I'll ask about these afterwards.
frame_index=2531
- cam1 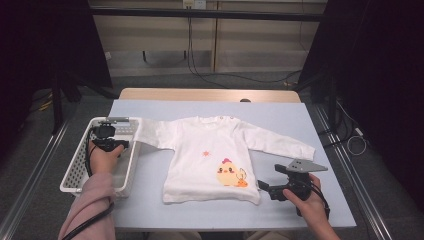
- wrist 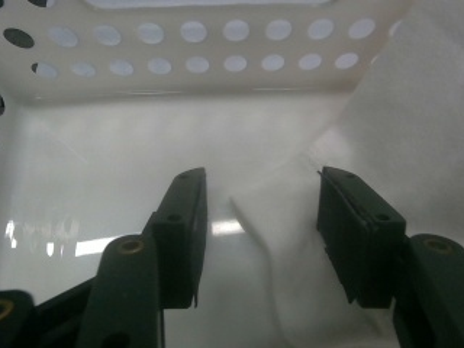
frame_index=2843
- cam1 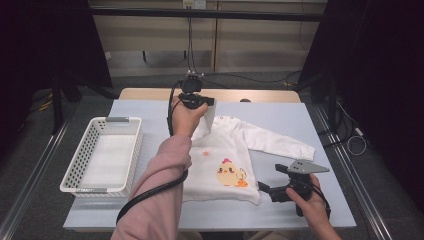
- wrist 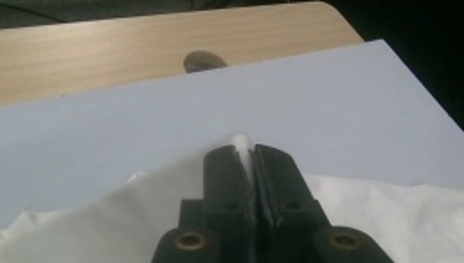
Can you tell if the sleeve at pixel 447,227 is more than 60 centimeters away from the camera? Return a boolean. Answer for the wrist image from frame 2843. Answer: False
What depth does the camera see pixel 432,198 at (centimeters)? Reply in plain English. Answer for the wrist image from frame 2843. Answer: The estimated depth of pixel 432,198 from the camera is 37.7 centimeters.
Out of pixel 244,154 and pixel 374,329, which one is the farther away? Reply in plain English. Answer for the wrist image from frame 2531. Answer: Given pixel 244,154 and pixel 374,329, the farther one from the lens is pixel 244,154.
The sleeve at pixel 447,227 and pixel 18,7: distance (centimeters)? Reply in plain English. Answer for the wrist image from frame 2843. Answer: Taking depth into account, the sleeve at pixel 447,227 and pixel 18,7 are 132.1 centimeters apart.
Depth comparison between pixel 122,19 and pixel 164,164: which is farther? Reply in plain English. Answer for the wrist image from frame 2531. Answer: When pixel 122,19 and pixel 164,164 are compared by camera distance, the farther is pixel 164,164.
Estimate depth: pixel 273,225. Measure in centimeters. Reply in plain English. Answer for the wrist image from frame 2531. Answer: From the look of it, pixel 273,225 is 11.2 centimeters from the camera.
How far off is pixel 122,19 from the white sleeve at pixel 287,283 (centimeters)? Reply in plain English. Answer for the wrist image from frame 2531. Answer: The vector from the white sleeve at pixel 287,283 to pixel 122,19 has a length of 10.0 centimeters.
